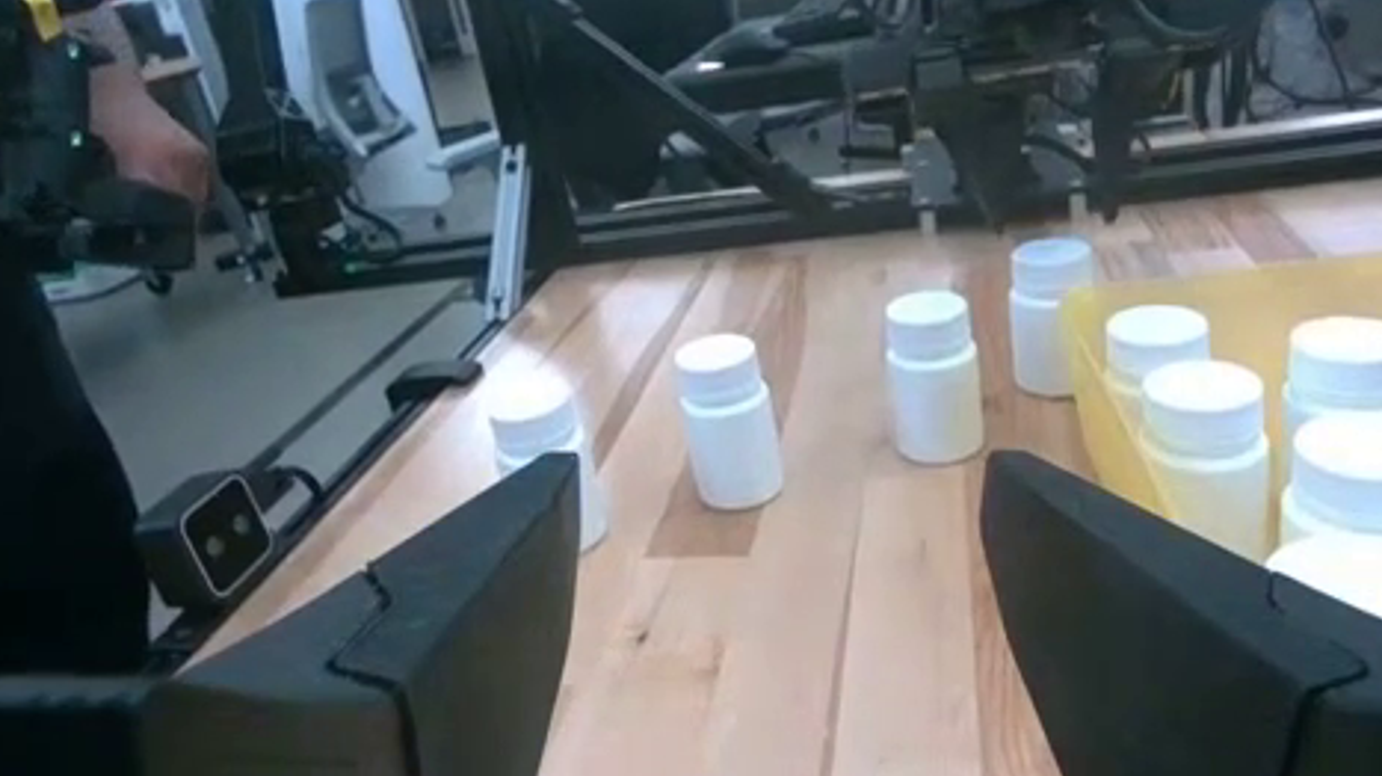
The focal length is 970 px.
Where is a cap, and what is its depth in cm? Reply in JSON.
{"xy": [1371, 460], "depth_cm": 26.4}
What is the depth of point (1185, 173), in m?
0.694
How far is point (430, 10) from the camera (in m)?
4.124
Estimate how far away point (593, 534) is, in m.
0.424
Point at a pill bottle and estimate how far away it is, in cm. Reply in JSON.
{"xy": [1205, 445], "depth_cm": 31.1}
